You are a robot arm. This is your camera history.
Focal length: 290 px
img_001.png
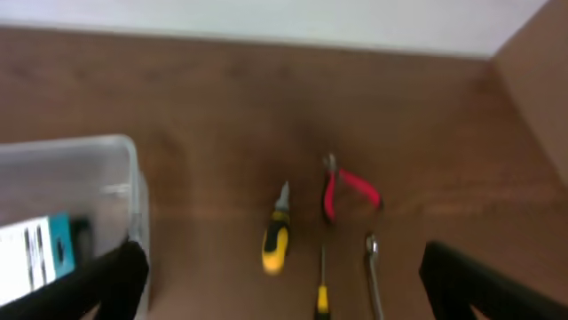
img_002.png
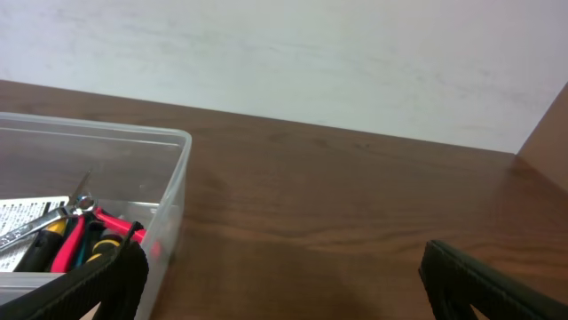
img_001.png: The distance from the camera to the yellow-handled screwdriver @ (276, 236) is 34.2 cm.
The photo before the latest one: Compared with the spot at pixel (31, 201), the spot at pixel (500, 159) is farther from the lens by 13.0 cm.
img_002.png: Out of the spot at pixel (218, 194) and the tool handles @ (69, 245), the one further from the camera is the spot at pixel (218, 194).
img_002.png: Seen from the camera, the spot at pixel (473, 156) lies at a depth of 59.4 cm.
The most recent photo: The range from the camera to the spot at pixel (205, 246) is 30.6 cm.
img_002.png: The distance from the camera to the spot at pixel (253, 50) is 53.9 cm.
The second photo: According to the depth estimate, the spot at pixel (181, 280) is 26.9 cm from the camera.
